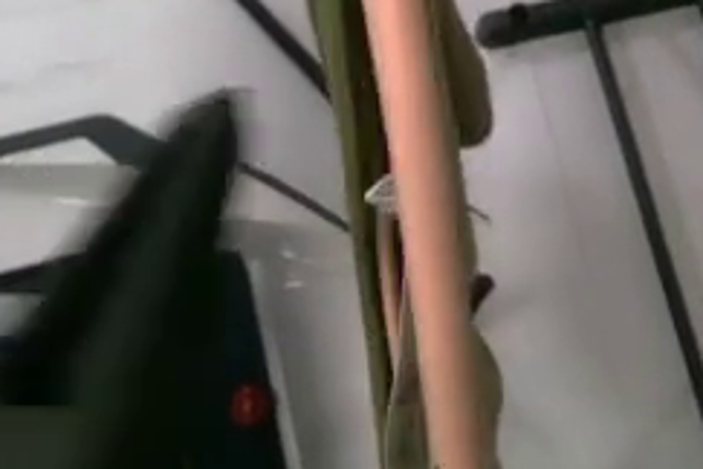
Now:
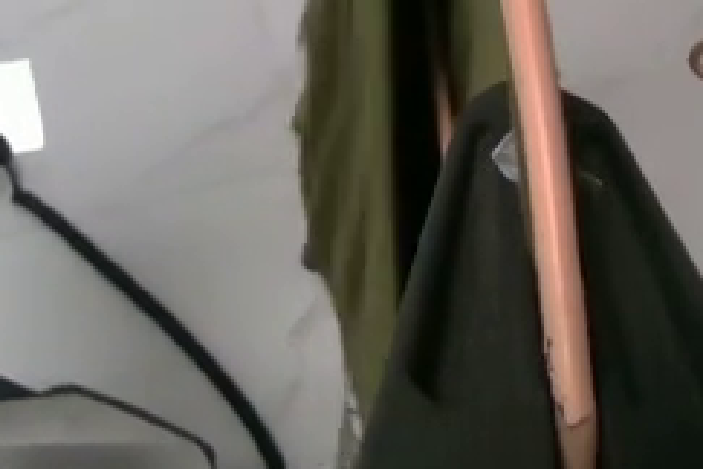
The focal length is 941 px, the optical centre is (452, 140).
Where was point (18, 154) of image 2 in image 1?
out of view
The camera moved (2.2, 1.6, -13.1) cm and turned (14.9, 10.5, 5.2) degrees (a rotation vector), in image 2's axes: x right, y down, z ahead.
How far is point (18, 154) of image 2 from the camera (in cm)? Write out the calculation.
Match in image 1: out of view, so can't triangulate
Depth by eye ≈ 127.9 cm
